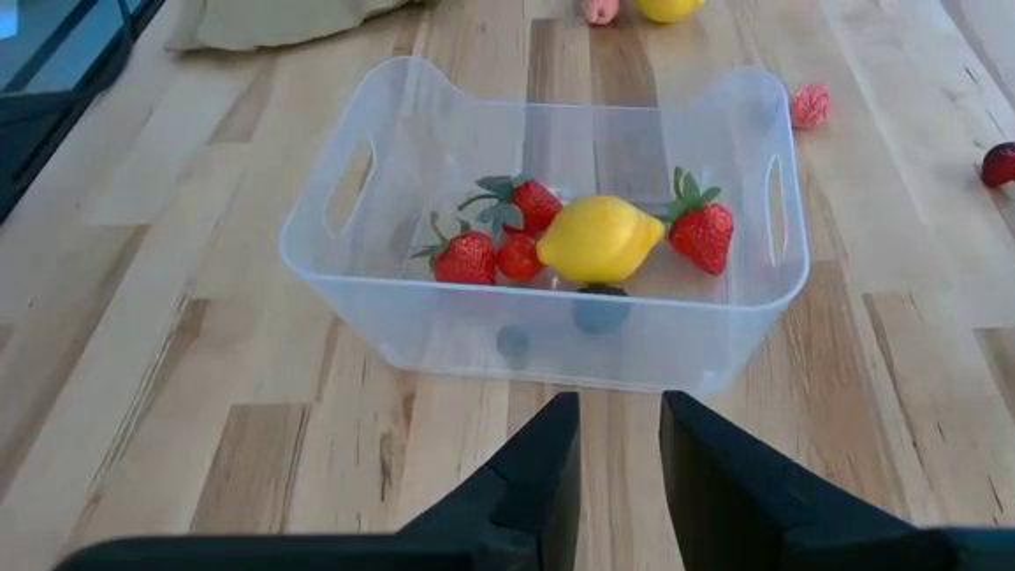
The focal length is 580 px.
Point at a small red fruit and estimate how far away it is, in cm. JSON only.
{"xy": [701, 231], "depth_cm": 28.4}
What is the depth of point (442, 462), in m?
0.250
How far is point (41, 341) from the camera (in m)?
0.290
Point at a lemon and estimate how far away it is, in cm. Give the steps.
Position in the image: (604, 234)
Edges: (558, 212), (637, 266)
Size in pixels = sqrt((637 - 558)^2 + (266 - 212)^2) = 96 px
True size: about 4.6 cm
Depth = focal length * true size / size in pixels = 580 * 4.6 / 96 = 27.8 cm
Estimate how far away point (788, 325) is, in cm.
28.2
